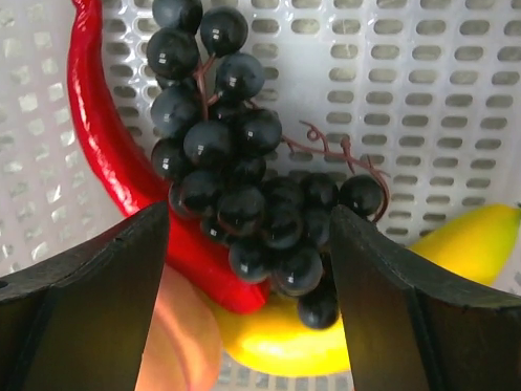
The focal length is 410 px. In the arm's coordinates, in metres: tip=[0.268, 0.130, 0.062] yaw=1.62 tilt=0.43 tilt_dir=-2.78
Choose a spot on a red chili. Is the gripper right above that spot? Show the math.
Red chili: pixel (121, 165)
Spot straight below the gripper: (246, 213)
Offset right in the picture ~ -0.058 m
Offset up in the picture ~ 0.005 m
Picture right, in the arm's axes = (cos(yaw), sin(yaw)) = (cos(1.62), sin(1.62)) = (-0.049, 0.999)
Picture up, in the arm's axes = (-sin(yaw), cos(yaw)) = (-0.999, -0.049)
Move = offset right * picture right + offset up * picture up = -0.058 * (-0.049, 0.999) + 0.005 * (-0.999, -0.049) = (-0.002, -0.058) m
New position = tip + move = (0.268, 0.130) + (-0.002, -0.058) = (0.266, 0.072) m
Length of the move = sqrt((-0.002)**2 + (-0.058)**2) = 0.058 m
Lined up (within 0.02 m)? 0.058 >= 0.02, so no
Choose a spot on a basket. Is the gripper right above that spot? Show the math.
Basket: pixel (449, 67)
Spot straight below the gripper: (246, 213)
Offset right in the picture ~ 0.073 m
Offset up in the picture ~ 0.044 m
Picture right, in the arm's axes = (cos(yaw), sin(yaw)) = (cos(1.62), sin(1.62)) = (-0.049, 0.999)
Picture up, in the arm's axes = (-sin(yaw), cos(yaw)) = (-0.999, -0.049)
Move = offset right * picture right + offset up * picture up = 0.073 * (-0.049, 0.999) + 0.044 * (-0.999, -0.049) = (-0.048, 0.071) m
New position = tip + move = (0.268, 0.130) + (-0.048, 0.071) = (0.220, 0.201) m
Length of the move = sqrt((-0.048)**2 + 0.071**2) = 0.086 m
Lined up (within 0.02 m)? 0.086 >= 0.02, so no
